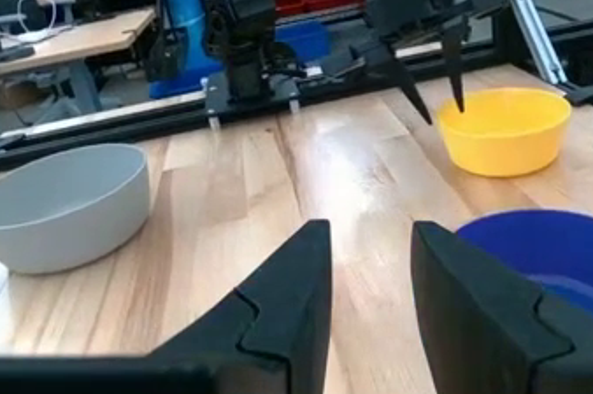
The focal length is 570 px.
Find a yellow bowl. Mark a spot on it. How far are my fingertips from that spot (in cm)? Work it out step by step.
Where the fingertips would meet: at (375, 251), depth ≈ 11.0 cm
Yellow bowl: at (502, 139), depth ≈ 48.1 cm
Forward = object depth - fingertip depth = 48.1 - 11.0 = 37.1 cm
Right of the fingertips ≈ 14.2 cm
Down from the fingertips ≈ -3.0 cm
Distance = sqrt(forward^2 + right^2 + down^2) = sqrt(37.1^2 + 14.2^2 + (-3.0)^2) = 39.8 cm
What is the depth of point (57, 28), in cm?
251.2
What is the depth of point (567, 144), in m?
0.55
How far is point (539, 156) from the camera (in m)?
0.49
